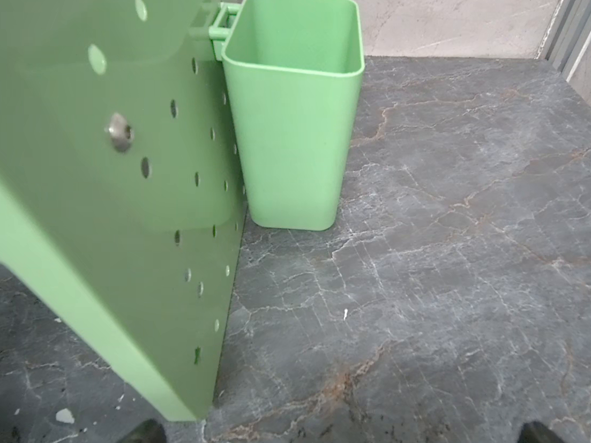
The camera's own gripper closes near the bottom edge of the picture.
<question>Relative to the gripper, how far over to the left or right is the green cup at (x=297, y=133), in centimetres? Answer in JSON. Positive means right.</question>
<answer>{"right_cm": -2.7}</answer>
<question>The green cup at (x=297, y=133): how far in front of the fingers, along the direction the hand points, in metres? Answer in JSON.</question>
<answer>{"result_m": 0.118}</answer>
